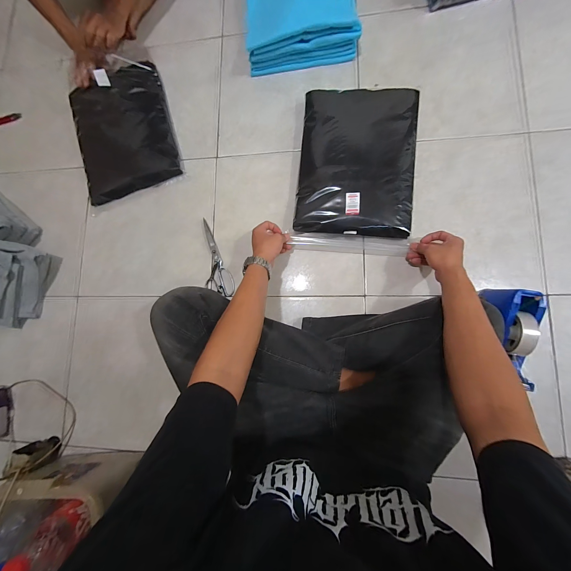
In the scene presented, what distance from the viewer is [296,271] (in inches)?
24.95

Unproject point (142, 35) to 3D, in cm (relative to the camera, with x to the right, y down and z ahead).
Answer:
(-43.4, -75.8, 75.4)

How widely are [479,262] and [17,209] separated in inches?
48.56

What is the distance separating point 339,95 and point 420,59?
0.256 m

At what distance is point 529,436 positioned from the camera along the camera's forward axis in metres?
0.288

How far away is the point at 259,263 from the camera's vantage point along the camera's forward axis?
0.501 m

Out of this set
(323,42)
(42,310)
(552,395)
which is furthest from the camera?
(42,310)

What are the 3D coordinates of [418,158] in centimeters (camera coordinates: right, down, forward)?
(33.3, -31.9, 62.5)

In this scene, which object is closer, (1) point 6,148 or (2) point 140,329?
(2) point 140,329

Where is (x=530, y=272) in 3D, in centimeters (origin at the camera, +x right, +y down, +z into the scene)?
(55.2, -3.0, 56.0)

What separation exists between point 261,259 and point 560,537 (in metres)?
0.482

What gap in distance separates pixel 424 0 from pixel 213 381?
1041mm

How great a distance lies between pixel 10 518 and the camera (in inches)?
17.31

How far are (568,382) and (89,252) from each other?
3.959 feet

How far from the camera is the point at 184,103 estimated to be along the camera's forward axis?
0.722 meters

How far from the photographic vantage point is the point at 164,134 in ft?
2.326

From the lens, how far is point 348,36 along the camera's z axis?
24.75 inches

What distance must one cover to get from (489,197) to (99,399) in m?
1.104

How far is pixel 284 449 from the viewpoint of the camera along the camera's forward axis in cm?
40.7

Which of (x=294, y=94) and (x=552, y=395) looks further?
(x=294, y=94)

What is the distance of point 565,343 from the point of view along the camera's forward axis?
53.2 centimetres

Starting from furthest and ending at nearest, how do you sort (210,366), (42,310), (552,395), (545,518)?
(42,310)
(552,395)
(210,366)
(545,518)
